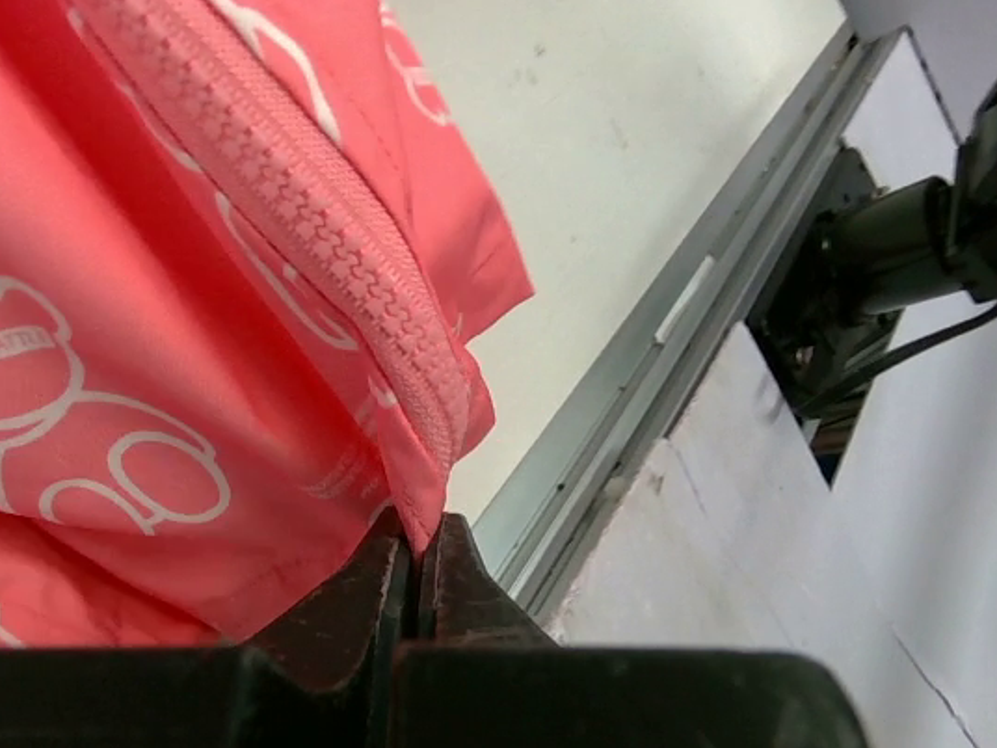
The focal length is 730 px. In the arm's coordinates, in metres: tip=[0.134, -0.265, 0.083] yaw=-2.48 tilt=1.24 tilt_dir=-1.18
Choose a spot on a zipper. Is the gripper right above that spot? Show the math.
Zipper: at (233, 118)
Going straight down, the gripper lands at: (279, 556)
Offset right in the image ~ -0.060 m
Offset up in the image ~ 0.042 m
Image right, in the arm's axes = (cos(yaw), sin(yaw)) = (cos(-2.48), sin(-2.48)) = (-0.789, -0.614)
Image up, in the arm's axes = (-sin(yaw), cos(yaw)) = (0.614, -0.789)
Move = offset right * image right + offset up * image up = -0.060 * (-0.789, -0.614) + 0.042 * (0.614, -0.789) = (0.073, 0.004) m
Target = tip + move = (0.134, -0.265) + (0.073, 0.004) = (0.207, -0.261) m
Length of the move = sqrt(0.073**2 + 0.004**2) = 0.073 m
Lined up (within 0.02 m)? 0.073 >= 0.02, so no
